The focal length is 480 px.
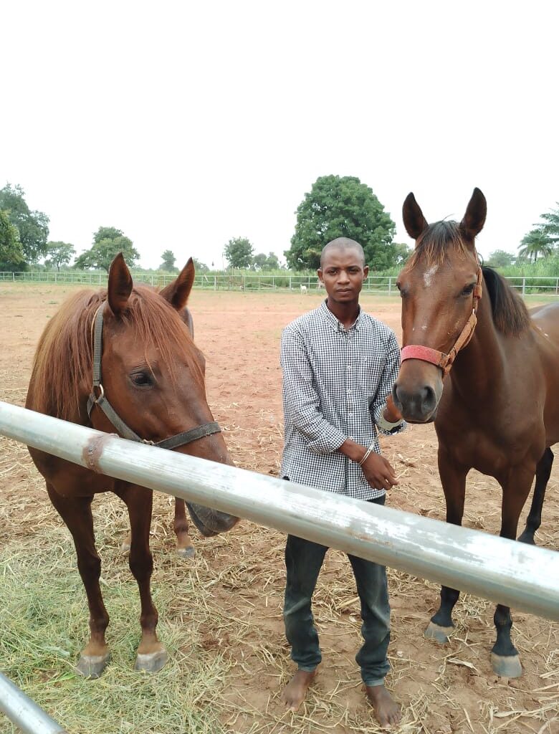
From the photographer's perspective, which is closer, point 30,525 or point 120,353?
point 120,353

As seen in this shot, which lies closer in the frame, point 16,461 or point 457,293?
point 457,293

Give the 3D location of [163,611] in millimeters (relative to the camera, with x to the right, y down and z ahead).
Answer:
(-683, 1443, 2809)

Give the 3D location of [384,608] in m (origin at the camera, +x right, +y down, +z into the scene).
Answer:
(0.46, 1.06, 2.08)

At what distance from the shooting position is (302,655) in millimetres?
2199

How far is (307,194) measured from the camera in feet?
138

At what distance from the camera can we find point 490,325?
8.14 ft

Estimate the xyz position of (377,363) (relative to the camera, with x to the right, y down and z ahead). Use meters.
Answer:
(0.43, -0.02, 2.08)

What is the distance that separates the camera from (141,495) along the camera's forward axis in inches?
93.3

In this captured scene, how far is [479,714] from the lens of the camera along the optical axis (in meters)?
2.15

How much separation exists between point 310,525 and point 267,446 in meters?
4.42

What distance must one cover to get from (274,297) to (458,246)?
2580 cm

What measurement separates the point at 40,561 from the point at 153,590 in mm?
875

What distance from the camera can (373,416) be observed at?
6.98 feet

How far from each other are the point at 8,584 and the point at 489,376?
3117 millimetres

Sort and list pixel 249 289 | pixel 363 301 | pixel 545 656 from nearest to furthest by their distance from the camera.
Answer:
pixel 545 656 < pixel 363 301 < pixel 249 289

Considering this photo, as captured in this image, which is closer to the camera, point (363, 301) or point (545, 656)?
point (545, 656)

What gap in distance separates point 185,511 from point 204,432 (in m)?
2.26

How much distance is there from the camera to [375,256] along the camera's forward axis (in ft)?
132

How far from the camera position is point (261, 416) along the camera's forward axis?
6137 mm

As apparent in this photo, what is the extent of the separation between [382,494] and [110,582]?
201 centimetres

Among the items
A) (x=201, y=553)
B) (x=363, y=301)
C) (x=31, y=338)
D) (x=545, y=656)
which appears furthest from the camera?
(x=363, y=301)

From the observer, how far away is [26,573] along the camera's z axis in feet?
10.2
